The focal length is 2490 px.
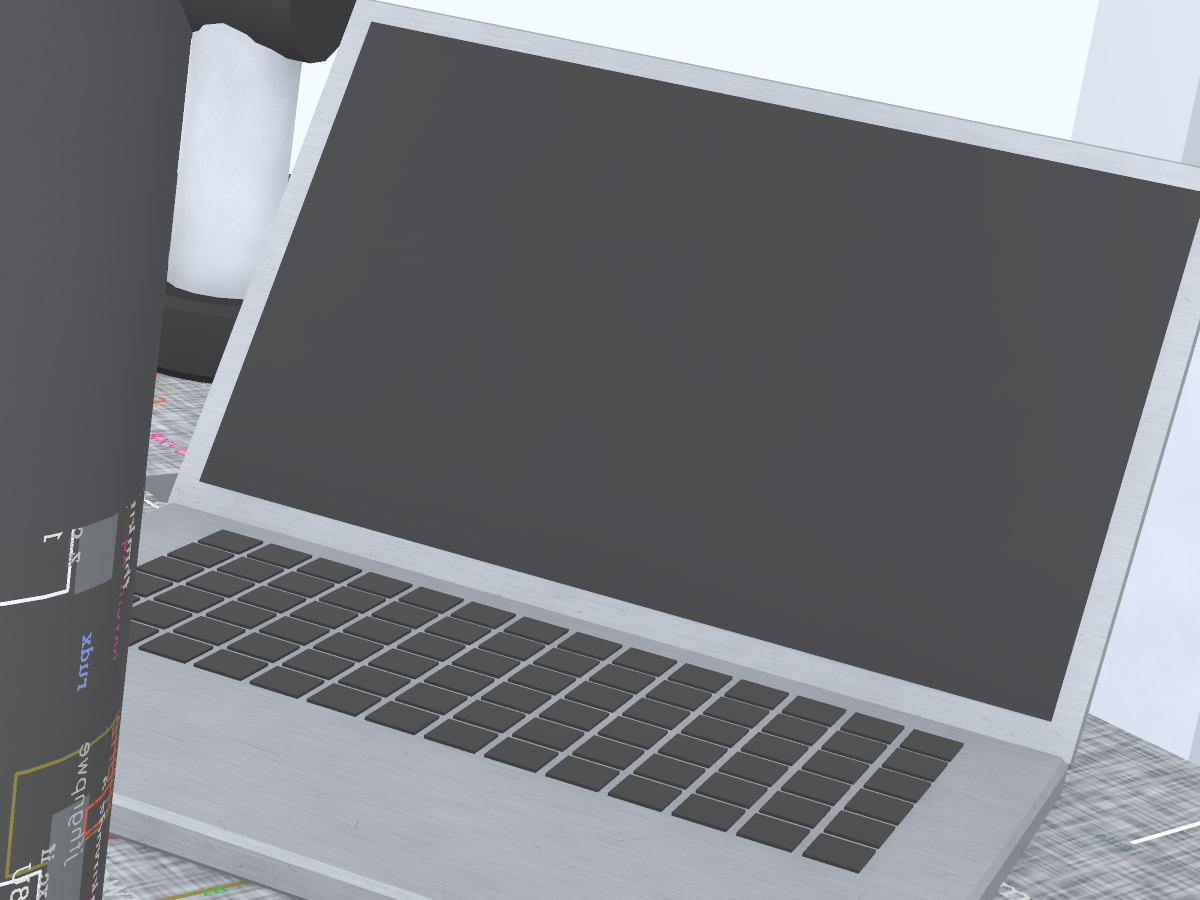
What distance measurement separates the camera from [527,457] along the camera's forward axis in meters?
0.841

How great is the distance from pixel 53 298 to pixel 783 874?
0.330 m

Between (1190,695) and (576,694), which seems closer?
(576,694)

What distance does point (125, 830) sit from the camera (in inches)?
25.18

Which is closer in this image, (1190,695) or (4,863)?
(4,863)

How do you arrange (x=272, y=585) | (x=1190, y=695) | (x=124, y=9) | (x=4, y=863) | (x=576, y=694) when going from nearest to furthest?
(x=124, y=9) → (x=4, y=863) → (x=576, y=694) → (x=272, y=585) → (x=1190, y=695)

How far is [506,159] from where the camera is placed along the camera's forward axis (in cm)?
87.6

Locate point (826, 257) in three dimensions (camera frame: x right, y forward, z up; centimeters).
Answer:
(7.6, 83.4, 6.4)

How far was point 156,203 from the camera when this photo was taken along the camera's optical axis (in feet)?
1.314

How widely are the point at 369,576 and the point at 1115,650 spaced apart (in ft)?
6.468

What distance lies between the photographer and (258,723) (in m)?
0.698

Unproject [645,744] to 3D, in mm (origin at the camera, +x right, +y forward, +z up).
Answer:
(13, 723, -85)

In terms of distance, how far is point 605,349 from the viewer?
84.5cm

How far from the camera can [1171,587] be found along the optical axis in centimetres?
262.5

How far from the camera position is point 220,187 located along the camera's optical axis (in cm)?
106.0

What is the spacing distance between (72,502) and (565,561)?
1.427 ft

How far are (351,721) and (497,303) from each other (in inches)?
7.94

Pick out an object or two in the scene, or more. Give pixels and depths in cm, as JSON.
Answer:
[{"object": "laptop", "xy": [652, 488], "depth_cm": 82.6}]
